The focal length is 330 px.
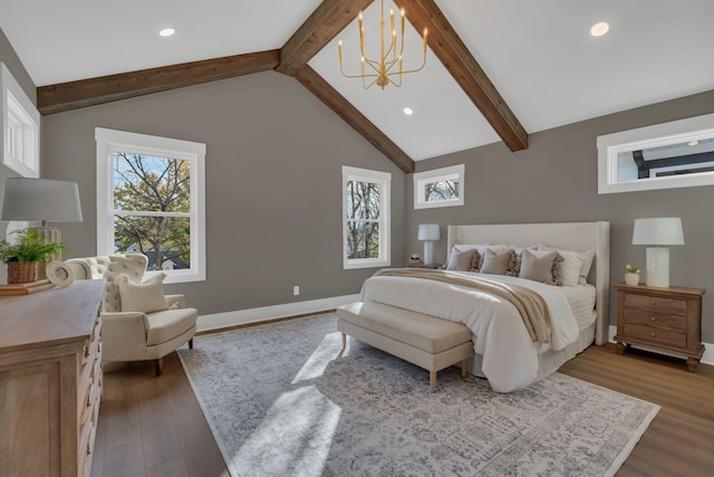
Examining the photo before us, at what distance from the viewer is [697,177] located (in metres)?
3.22

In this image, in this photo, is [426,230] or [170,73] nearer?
[170,73]

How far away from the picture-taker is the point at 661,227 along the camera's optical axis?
3062mm

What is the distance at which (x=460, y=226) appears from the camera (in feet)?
17.4

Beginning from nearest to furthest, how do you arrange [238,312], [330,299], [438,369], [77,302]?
[77,302]
[438,369]
[238,312]
[330,299]

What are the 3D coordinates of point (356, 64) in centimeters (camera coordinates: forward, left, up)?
(450, 1, 235)

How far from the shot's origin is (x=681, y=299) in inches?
118

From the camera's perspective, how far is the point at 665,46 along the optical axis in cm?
294

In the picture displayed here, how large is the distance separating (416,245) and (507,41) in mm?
3497

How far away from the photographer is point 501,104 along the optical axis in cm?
414

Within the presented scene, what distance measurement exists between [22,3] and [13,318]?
86.8 inches

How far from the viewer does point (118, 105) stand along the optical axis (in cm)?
355

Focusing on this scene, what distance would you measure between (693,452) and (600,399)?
0.59m

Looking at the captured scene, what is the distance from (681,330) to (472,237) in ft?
8.27

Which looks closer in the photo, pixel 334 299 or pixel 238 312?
pixel 238 312

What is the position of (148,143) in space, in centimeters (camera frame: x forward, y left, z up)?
(371, 232, 106)

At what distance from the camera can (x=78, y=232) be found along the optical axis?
337 cm

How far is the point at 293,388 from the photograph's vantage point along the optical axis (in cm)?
262

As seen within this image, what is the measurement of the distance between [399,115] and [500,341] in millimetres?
3728

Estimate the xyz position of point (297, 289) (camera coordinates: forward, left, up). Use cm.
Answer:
(489, 88, -75)

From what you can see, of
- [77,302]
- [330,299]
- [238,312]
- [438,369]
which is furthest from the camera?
[330,299]

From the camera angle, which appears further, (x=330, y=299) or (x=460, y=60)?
(x=330, y=299)

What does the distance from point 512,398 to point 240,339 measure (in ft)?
9.25
